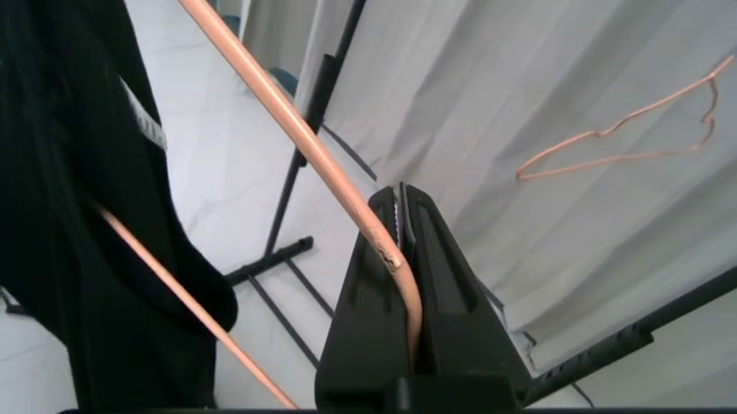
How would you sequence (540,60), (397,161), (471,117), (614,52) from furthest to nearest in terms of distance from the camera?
(397,161)
(471,117)
(540,60)
(614,52)

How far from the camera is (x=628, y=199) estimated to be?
1.093 meters

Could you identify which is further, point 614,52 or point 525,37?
point 525,37

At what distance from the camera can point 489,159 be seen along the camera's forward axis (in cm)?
136.3

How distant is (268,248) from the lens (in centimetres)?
115.7

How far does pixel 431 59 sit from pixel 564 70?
475 millimetres

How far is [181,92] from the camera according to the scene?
1676 mm

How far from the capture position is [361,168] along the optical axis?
1782mm

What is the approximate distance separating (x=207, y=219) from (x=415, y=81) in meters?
0.929

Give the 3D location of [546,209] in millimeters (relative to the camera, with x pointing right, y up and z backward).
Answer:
(627, -2, -1286)

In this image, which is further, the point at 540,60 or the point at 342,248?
the point at 342,248

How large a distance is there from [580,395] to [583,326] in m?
0.343

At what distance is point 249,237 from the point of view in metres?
1.295

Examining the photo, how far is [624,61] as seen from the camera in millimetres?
1002

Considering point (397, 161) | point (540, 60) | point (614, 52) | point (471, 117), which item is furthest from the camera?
point (397, 161)

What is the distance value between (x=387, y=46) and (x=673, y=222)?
1.141 meters

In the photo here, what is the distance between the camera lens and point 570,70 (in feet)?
3.583

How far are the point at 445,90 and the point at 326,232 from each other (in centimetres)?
70.6

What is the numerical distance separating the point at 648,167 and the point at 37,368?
161.2 centimetres

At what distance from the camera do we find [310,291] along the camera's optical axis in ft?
4.039

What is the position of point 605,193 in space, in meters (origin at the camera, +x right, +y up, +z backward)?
(0.736, 0.048, -1.136)

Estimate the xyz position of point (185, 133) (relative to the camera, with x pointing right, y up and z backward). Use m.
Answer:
(-0.725, 0.306, -1.517)

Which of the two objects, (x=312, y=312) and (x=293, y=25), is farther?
(x=293, y=25)
